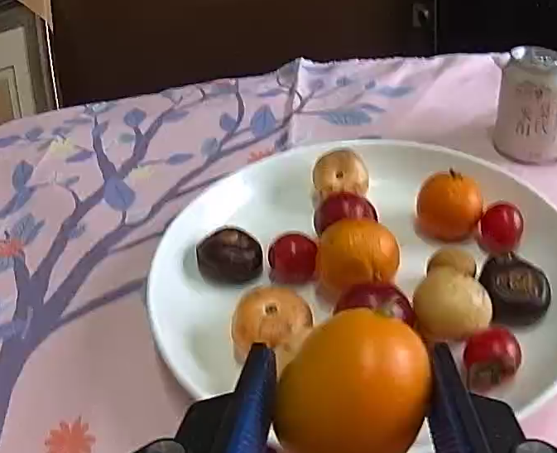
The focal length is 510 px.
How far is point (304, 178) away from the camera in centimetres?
37.2

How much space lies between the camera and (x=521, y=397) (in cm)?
20.9

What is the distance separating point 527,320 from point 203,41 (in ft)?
3.239

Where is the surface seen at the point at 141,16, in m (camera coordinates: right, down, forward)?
(-0.313, -0.458, 1.030)

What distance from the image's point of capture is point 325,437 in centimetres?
9.6

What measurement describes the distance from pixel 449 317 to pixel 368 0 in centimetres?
98.4

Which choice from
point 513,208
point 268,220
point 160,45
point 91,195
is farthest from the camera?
point 160,45

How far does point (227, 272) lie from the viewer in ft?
0.999

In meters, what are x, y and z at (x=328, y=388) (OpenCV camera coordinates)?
(0.009, 0.032, 0.097)

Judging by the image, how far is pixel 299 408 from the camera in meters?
0.100

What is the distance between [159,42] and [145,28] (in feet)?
0.152

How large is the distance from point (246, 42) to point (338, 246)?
3.008 ft

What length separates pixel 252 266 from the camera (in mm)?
305

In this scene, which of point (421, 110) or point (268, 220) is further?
point (421, 110)

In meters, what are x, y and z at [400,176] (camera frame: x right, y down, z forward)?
(0.089, -0.037, 0.367)

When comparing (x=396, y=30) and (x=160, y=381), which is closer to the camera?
(x=160, y=381)

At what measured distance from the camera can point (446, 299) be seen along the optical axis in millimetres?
238

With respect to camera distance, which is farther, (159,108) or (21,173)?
(159,108)

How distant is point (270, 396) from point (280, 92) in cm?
45.3

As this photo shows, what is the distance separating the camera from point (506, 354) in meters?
0.215

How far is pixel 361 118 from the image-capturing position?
1.551 feet

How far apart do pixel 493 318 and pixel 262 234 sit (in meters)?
0.159

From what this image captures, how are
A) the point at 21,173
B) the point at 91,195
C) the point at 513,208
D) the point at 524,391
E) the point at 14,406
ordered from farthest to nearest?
the point at 21,173
the point at 91,195
the point at 513,208
the point at 14,406
the point at 524,391
